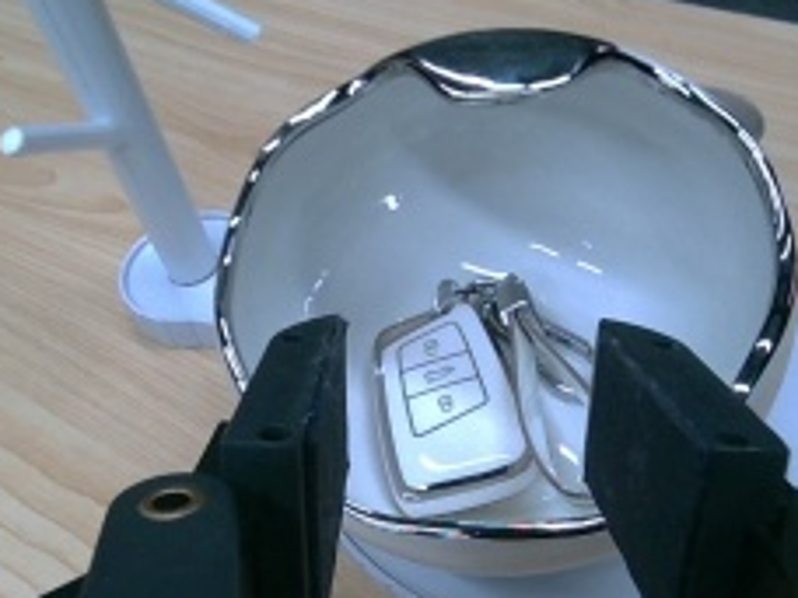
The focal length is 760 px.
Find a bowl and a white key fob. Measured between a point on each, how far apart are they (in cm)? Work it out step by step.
Bowl: pixel (519, 155), depth ≈ 21.7 cm
White key fob: pixel (456, 456), depth ≈ 20.0 cm
Difference in the image plane ≈ 8.6 cm
Depth difference = 21.7 − 20.0 = 1.7 cm
Total distance = √(difference in the image plane² + depth difference²) = √(8.6² + 1.7²) = 8.8 cm
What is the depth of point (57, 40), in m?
0.21
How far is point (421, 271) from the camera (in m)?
0.24
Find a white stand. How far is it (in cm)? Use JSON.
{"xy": [169, 264], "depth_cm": 28.2}
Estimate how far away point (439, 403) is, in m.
0.21
